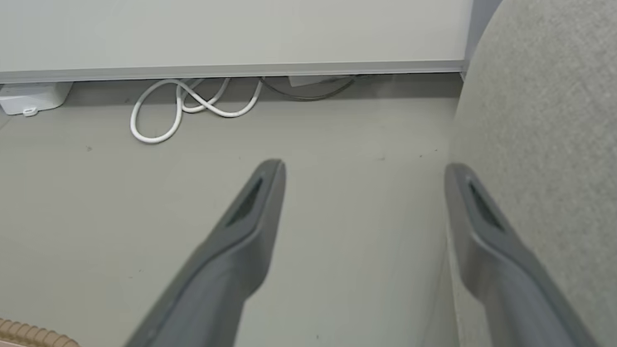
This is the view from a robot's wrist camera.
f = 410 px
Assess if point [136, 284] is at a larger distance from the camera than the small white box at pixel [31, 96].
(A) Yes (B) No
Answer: B
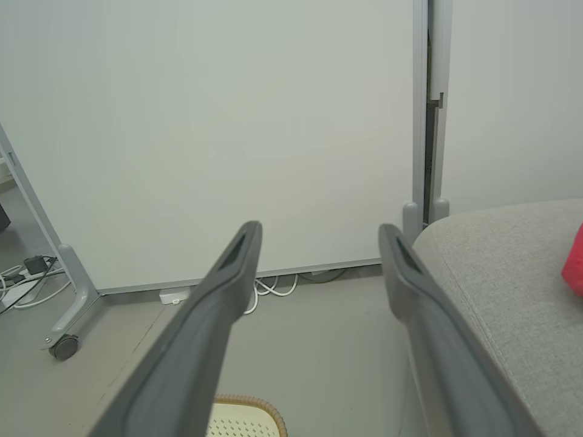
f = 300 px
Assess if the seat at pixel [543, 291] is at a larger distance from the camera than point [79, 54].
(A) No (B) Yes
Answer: A
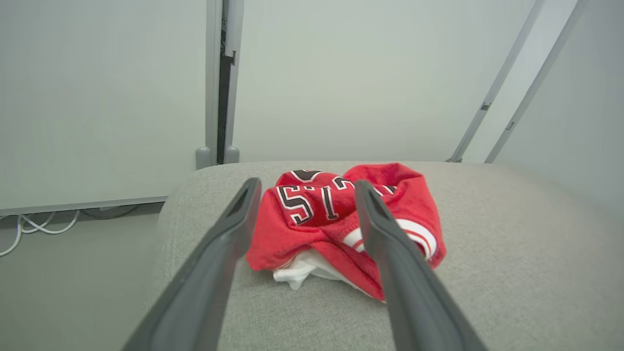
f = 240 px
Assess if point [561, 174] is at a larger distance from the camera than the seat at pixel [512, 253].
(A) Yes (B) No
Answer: A
